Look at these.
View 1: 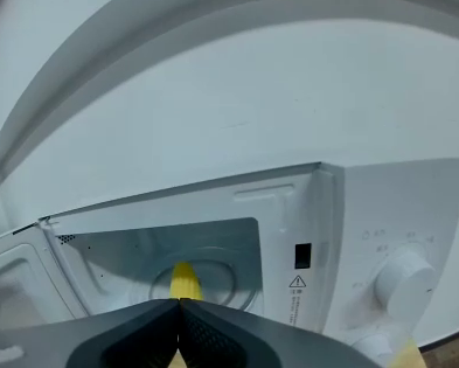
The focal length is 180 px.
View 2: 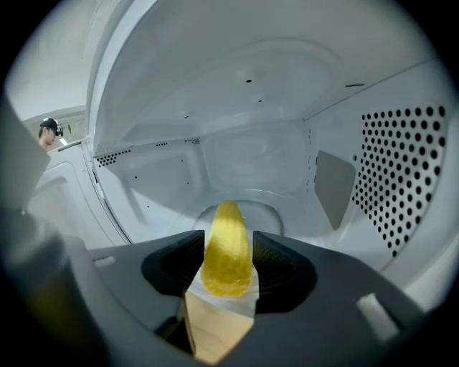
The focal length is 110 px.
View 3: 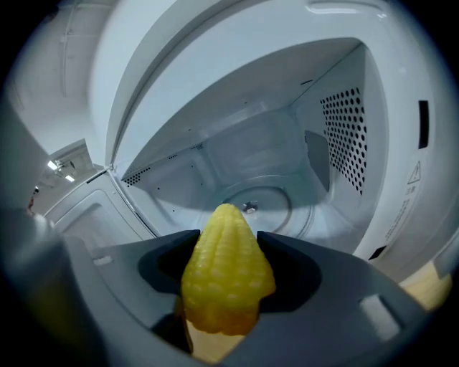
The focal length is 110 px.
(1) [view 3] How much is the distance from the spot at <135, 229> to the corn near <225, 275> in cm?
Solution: 20.6 cm
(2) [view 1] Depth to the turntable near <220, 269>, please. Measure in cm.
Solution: 34.8 cm
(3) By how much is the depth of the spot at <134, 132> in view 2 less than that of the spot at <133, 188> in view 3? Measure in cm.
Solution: 3.9 cm
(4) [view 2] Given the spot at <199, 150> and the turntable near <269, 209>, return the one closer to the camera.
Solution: the turntable near <269, 209>
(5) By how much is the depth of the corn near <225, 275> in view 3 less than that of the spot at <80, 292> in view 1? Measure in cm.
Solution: 13.2 cm
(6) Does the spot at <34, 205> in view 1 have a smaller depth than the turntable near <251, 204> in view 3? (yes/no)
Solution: no
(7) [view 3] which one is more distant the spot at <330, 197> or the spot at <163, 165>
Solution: the spot at <163, 165>
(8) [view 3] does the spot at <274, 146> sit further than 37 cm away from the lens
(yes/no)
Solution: no
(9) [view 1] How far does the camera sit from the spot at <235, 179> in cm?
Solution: 12.8 cm
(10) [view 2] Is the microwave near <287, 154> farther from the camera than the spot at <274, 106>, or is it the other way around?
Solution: the microwave near <287, 154>
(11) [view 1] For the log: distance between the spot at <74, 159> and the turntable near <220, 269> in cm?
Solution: 74.3 cm
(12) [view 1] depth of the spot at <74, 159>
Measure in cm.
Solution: 57.5 cm
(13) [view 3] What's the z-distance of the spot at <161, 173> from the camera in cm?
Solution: 22.6 cm
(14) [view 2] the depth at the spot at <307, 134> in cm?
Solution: 18.3 cm
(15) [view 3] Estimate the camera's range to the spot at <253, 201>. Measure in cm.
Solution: 25.8 cm
